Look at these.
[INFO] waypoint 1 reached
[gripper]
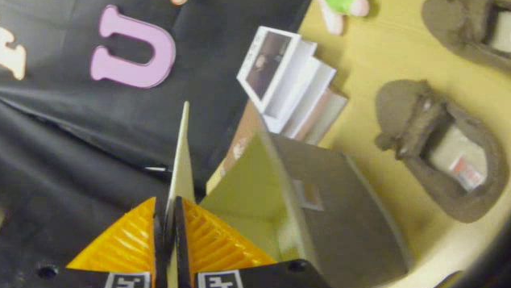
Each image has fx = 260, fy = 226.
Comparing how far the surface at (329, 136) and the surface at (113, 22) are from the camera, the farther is the surface at (113, 22).
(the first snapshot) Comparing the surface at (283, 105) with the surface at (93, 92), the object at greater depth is the surface at (93, 92).
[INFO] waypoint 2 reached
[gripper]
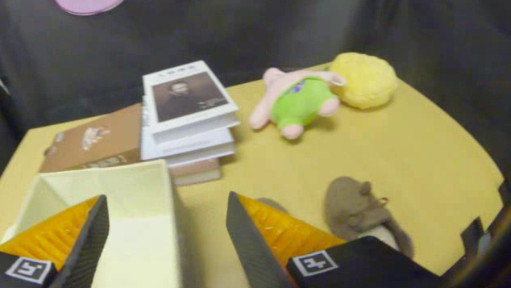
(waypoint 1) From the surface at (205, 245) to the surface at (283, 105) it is 426 mm.
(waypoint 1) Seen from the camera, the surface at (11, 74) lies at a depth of 736 mm.
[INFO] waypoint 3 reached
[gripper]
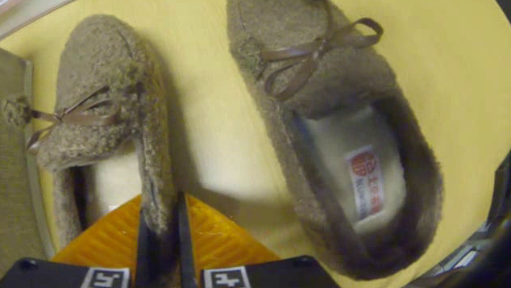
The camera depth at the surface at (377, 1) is 204 mm.
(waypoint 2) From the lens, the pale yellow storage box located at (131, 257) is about 354 mm away.
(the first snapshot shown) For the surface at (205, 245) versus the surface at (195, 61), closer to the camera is the surface at (205, 245).
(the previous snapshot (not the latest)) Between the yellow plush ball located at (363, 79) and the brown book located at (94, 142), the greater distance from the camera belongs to the yellow plush ball.
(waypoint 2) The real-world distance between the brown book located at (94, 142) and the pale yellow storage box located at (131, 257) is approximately 303 mm.
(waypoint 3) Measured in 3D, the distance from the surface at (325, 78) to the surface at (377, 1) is 167 mm.
